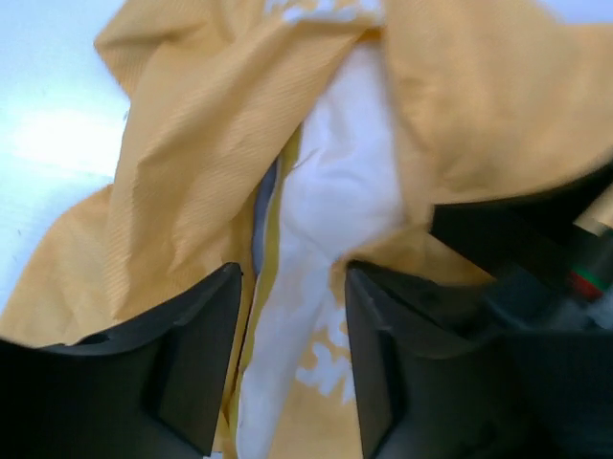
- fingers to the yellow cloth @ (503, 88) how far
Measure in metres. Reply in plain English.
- The yellow cloth @ (503, 88) is located 0.182 m from the end effector's fingertips.
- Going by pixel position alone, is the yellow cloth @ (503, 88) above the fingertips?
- Yes.
